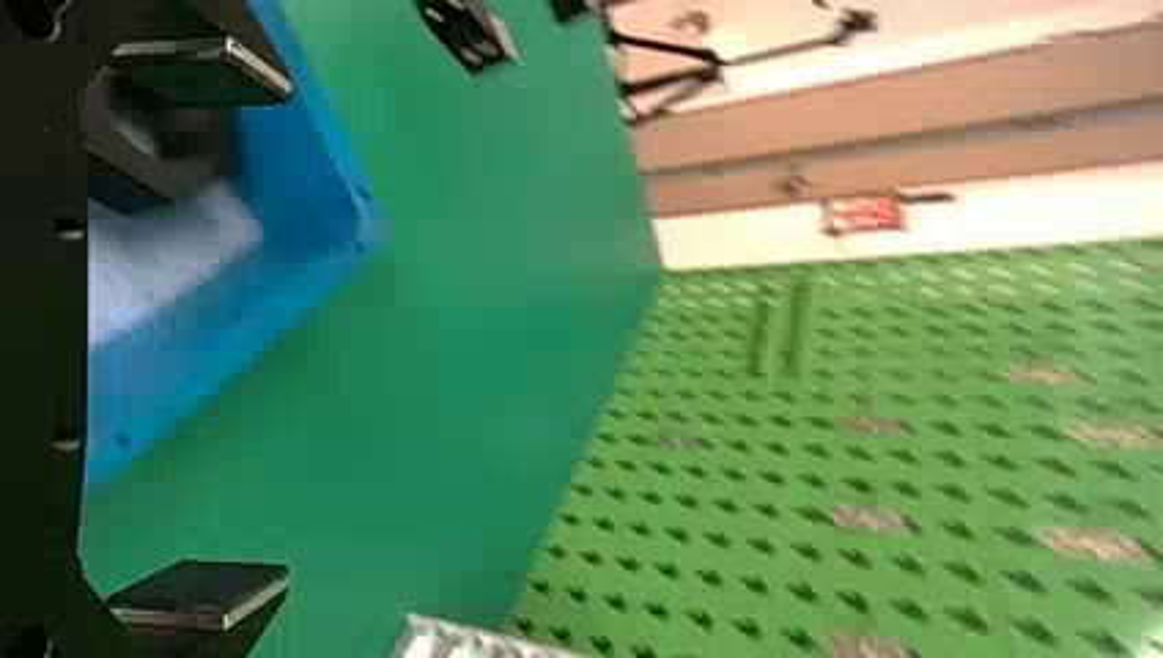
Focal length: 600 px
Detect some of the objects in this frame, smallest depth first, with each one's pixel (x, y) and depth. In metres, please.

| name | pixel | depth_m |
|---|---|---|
| white textured object | [144, 264] | 0.354 |
| blue plastic bin | [185, 297] | 0.368 |
| green perforated mat | [942, 456] | 0.696 |

